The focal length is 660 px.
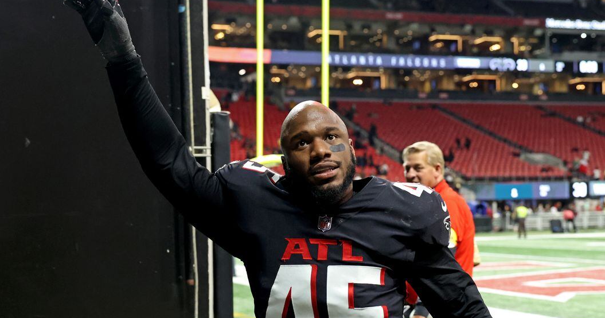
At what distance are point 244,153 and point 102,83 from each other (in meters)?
25.2

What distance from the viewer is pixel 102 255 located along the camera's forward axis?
261cm

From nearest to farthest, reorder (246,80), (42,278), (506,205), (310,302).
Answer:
(310,302), (42,278), (506,205), (246,80)

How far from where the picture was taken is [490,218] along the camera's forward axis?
24.9 m

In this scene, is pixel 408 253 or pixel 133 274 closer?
pixel 408 253

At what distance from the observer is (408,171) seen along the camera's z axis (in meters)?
4.14

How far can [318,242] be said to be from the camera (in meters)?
1.87

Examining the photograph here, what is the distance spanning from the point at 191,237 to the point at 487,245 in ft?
54.5

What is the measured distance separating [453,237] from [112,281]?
1.95 meters

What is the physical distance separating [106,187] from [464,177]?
28.8 m

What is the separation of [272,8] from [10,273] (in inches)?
1354

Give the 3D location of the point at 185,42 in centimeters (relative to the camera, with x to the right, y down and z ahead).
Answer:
(-49, -49, 278)

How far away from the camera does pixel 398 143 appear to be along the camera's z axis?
33758 millimetres

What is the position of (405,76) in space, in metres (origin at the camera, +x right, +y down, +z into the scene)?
(6.84, -5.52, 43.86)

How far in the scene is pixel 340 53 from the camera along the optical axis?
1403 inches

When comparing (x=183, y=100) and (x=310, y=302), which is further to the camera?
(x=183, y=100)

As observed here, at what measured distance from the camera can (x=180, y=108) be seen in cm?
283

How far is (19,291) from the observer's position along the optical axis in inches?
98.1

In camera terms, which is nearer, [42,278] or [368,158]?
[42,278]

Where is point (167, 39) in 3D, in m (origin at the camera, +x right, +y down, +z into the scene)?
(-0.57, -0.50, 2.78)

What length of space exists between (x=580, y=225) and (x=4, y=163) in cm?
2753

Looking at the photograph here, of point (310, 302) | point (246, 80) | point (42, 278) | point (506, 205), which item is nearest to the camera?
point (310, 302)

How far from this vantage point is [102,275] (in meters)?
2.61
